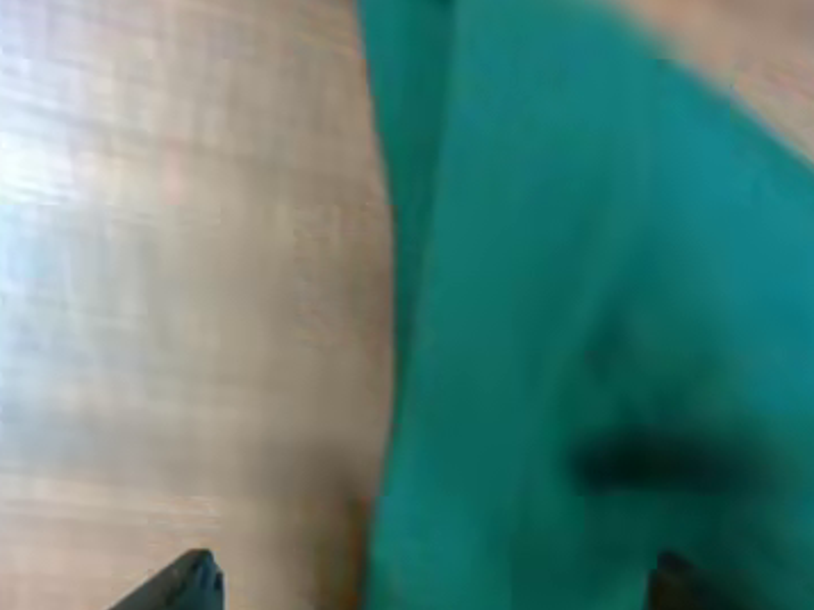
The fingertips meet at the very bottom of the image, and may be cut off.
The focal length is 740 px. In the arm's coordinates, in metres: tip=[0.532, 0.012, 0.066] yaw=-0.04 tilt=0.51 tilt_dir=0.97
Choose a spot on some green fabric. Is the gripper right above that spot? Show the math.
Green fabric: pixel (658, 292)
Spot straight below the gripper: (339, 460)
Offset right in the picture ≈ 0.079 m
Offset up in the picture ≈ 0.040 m
Picture right, in the arm's axes = (cos(yaw), sin(yaw)) = (cos(-0.04), sin(-0.04)) = (0.999, -0.040)
Picture up, in the arm's axes = (-sin(yaw), cos(yaw)) = (0.040, 0.999)
Move = offset right × picture right + offset up × picture up = 0.079 × (0.999, -0.040) + 0.040 × (0.040, 0.999) = (0.081, 0.037) m
New position = tip + move = (0.532, 0.012) + (0.081, 0.037) = (0.613, 0.049) m
Length of the move = √(0.081² + 0.037²) = 0.089 m
Lined up (within 0.02 m)? 0.089 ≥ 0.02, so no
